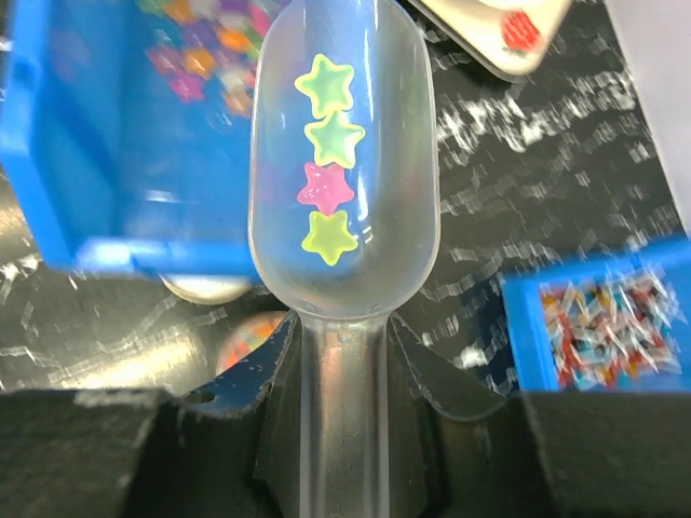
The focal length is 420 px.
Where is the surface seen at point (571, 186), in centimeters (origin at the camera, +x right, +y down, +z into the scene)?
(24.8, -8.7, 46.8)

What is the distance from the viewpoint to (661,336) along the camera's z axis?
463mm

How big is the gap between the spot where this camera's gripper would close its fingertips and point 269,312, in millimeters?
216

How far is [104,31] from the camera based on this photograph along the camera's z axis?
0.234 meters

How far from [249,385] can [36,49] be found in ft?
0.558

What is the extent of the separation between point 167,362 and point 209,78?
212mm

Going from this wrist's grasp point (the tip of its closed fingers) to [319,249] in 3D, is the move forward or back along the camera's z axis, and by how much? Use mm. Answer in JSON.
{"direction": "back", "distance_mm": 24}

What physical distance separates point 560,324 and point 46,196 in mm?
433

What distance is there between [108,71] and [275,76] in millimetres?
169

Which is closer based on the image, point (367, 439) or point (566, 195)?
point (367, 439)

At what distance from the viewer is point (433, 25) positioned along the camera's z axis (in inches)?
16.94

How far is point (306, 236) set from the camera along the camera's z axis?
0.413ft

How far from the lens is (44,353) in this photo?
0.301 metres

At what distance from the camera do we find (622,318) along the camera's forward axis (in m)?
0.449

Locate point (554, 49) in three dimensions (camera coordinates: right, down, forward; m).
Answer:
(0.234, -0.246, 0.479)

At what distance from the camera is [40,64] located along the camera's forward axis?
0.541 ft

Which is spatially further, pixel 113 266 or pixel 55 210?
pixel 113 266

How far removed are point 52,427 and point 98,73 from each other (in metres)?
0.252

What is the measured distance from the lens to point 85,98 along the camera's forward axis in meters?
0.210

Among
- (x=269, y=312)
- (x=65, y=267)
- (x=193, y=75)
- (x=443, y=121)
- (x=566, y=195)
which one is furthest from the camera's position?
(x=566, y=195)

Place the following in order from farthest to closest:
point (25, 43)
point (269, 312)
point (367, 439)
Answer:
1. point (269, 312)
2. point (25, 43)
3. point (367, 439)

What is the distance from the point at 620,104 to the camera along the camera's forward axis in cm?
50.5

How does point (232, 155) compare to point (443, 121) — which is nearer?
point (232, 155)

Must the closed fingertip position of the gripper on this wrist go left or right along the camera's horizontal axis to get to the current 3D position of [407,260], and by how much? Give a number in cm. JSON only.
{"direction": "right", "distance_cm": 1.9}

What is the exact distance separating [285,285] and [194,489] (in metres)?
0.079

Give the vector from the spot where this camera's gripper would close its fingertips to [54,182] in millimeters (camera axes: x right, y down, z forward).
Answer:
(-125, -54, 30)

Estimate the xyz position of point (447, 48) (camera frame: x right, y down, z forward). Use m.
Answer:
(0.101, -0.223, 0.433)
